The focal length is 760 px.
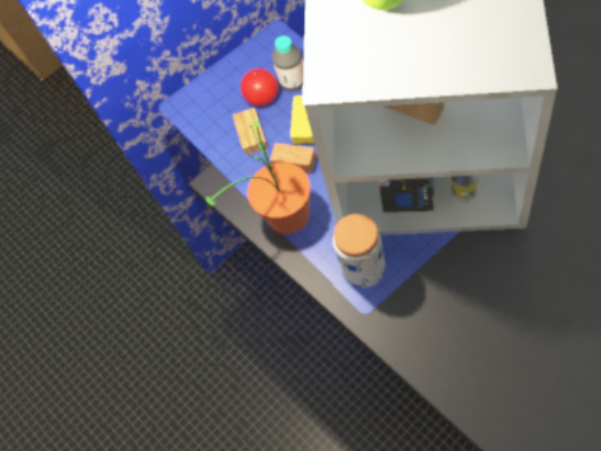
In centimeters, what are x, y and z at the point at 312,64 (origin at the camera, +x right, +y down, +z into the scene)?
(1.7, -22.6, 106.5)

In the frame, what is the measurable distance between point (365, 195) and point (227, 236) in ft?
3.388

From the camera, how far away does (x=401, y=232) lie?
1376mm

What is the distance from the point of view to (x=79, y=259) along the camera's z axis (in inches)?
100.44

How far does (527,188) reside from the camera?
4.001 feet

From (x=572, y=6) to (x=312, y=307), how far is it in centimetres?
118.8

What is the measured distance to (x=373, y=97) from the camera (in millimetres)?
1023

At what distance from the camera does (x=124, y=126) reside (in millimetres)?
1760

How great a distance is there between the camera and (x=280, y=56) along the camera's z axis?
58.69 inches

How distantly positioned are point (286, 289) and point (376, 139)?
1.209m

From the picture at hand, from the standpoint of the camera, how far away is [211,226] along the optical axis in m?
2.278

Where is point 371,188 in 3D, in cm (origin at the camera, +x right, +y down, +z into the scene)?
(13.4, -7.0, 142.0)

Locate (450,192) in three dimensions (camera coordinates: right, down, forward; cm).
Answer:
(27.8, -6.0, 138.8)

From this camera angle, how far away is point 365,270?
1.276m

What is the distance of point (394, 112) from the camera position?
1.248m

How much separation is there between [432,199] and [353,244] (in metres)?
0.197
